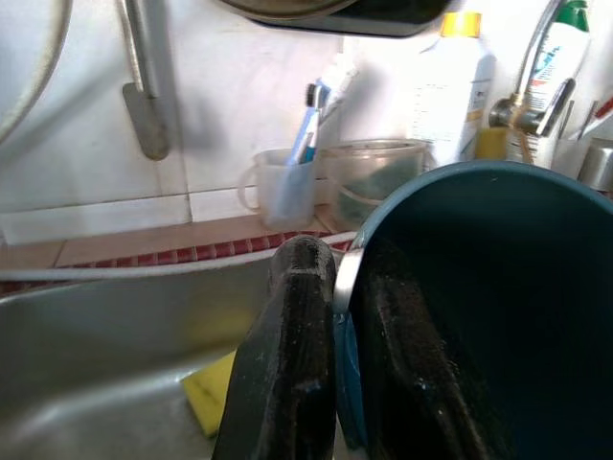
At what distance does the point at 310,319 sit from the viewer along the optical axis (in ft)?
0.211

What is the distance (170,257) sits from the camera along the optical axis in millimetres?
393

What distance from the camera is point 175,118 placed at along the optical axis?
41.0cm

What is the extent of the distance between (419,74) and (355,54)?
79 millimetres

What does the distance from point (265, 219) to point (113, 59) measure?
219mm

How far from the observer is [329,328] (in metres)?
0.065

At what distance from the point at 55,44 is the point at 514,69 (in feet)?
1.803

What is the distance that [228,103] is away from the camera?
42.3cm

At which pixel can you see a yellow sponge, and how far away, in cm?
(207, 398), 39.5 cm

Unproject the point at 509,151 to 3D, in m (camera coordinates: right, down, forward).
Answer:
(0.292, -0.113, 0.559)

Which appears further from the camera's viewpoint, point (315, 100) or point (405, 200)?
point (315, 100)

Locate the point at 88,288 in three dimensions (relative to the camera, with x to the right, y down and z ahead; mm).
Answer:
(-210, 57, 362)

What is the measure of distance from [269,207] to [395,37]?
25.6cm

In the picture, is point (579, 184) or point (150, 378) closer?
point (579, 184)

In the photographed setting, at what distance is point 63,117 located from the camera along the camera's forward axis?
0.372 m

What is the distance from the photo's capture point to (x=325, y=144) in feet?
1.579

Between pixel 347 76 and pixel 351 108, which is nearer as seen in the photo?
pixel 347 76

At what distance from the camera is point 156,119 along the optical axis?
34.4cm
